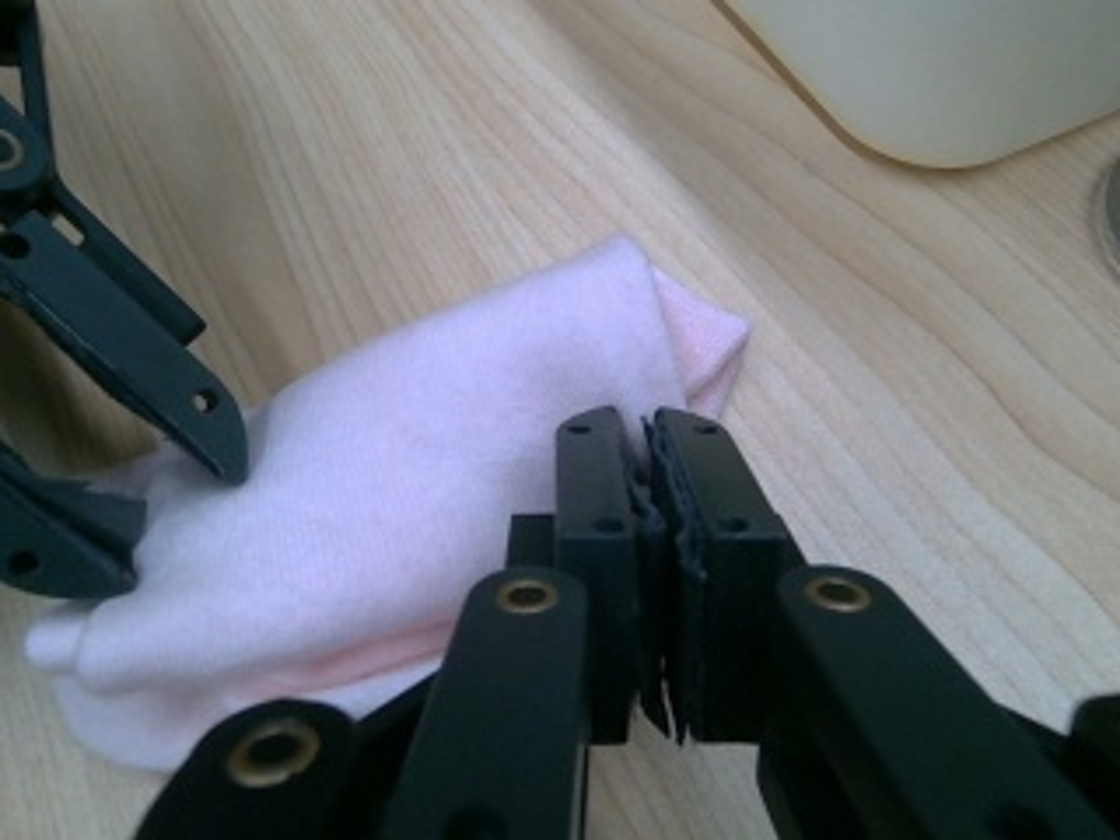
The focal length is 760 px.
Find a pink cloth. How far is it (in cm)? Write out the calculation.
Location: (309, 568)
Edges: (56, 686), (746, 335)
Size in pixels = sqrt((746 - 56)^2 + (686 - 335)^2) = 774 px
Actual size ≈ 10.8 cm
Distance from the camera = focal length * actual size / size in pixels = 760 * 10.8 / 774 = 10.6 cm
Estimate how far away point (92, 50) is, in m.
0.168
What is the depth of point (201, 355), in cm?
13.3
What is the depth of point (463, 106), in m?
0.165
